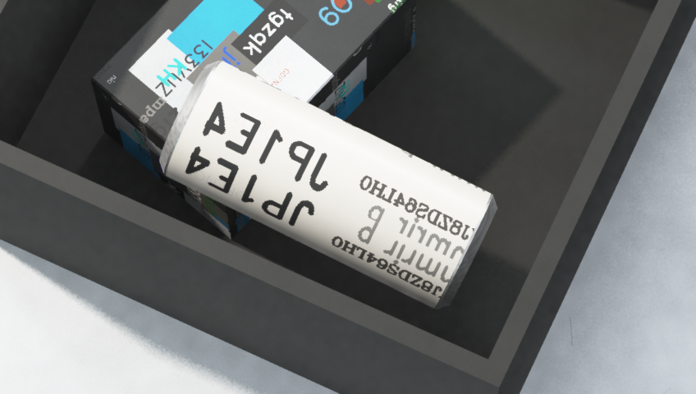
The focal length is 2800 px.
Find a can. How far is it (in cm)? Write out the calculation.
Pixel: (327, 184)
Edge pixels: (180, 111), (473, 256)
Size in the image = √((473 − 180)² + (256 − 111)²) = 327 px
True size ≈ 13.3 cm
Distance from the camera = focal length × true size / size in the image = 2800 × 13.3 / 327 = 113.9 cm
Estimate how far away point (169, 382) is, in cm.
122.6
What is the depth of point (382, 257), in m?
1.14
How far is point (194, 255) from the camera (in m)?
1.13
